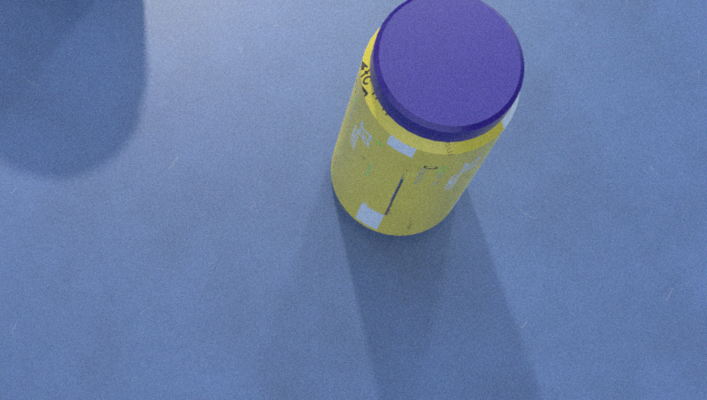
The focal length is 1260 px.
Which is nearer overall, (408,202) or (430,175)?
(430,175)

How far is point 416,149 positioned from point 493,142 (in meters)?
0.04

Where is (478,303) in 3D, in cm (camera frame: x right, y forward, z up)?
(6.2, 62.9, -5.2)

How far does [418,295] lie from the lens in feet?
2.06

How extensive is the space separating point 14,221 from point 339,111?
6.76 inches

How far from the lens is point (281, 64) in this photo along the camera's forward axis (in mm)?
655

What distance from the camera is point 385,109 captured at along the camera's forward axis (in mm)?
509

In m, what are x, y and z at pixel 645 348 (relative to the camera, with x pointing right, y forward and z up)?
(0.146, 0.632, -0.075)

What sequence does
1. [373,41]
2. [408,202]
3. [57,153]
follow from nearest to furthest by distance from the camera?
[373,41]
[408,202]
[57,153]

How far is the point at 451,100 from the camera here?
50.1 cm

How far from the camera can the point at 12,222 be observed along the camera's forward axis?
0.61 metres

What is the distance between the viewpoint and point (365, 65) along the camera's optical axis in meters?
0.52

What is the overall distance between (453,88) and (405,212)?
10.3 cm

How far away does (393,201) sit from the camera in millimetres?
579

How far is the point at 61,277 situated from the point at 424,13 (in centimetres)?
22.5

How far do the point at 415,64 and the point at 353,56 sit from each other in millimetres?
161

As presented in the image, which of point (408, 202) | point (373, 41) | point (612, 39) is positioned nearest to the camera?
point (373, 41)

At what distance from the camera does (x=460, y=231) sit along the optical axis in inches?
25.17

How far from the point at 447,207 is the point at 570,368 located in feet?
0.34

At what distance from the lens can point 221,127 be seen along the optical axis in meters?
0.64

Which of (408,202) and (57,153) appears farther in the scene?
(57,153)

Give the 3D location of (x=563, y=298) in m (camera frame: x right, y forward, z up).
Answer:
(0.106, 0.635, -0.050)
